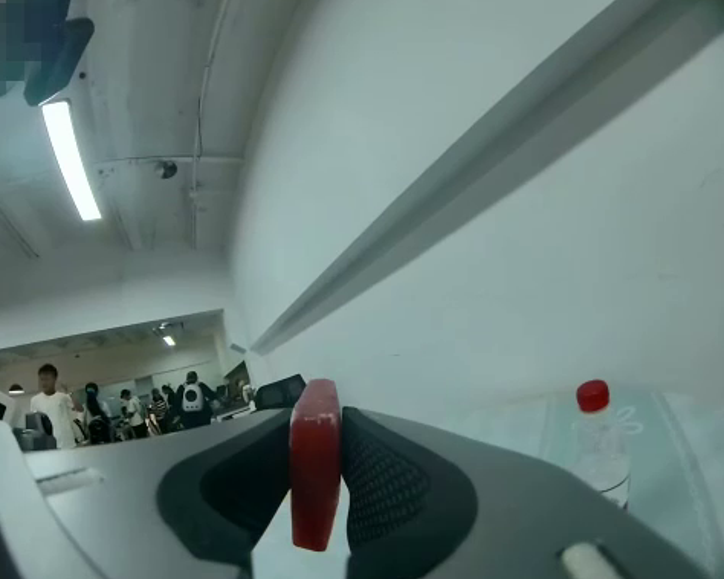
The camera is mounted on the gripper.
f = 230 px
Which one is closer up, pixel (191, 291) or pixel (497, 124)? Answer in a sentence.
That would be pixel (497, 124).

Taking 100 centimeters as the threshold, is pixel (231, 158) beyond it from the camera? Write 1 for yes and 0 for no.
1

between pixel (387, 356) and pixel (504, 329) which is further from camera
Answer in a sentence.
That would be pixel (387, 356).

